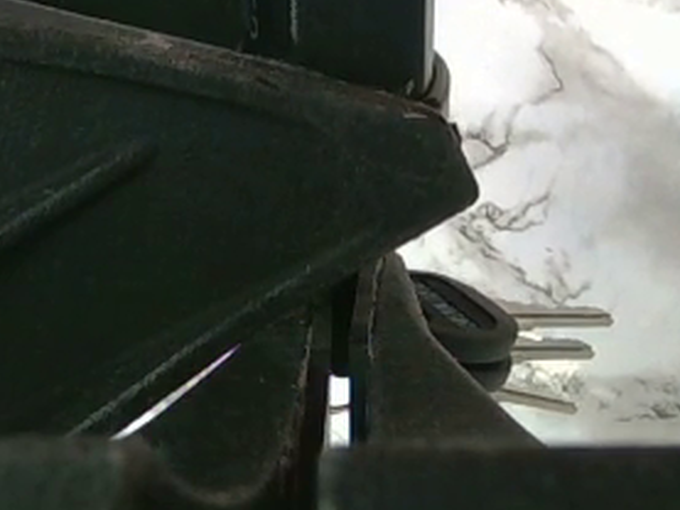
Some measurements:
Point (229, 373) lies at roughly 100 millimeters from the camera.
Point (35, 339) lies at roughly 103 millimeters from the camera.
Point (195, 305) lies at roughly 105 millimeters from the camera.
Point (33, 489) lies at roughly 35 millimeters from the camera.
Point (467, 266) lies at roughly 325 millimeters from the camera.
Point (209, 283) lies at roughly 105 millimeters from the camera.
